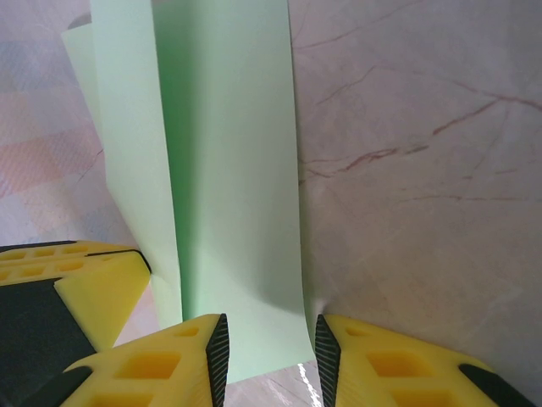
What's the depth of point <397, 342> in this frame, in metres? I'd say 0.071 metres.
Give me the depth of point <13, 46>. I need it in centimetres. It's about 15.1 centimetres away.
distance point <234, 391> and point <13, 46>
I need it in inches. About 7.4 inches.
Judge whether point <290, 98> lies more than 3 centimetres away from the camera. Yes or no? Yes
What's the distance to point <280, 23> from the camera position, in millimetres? Around 63 millimetres.
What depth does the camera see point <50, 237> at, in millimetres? Looks like 263 millimetres.
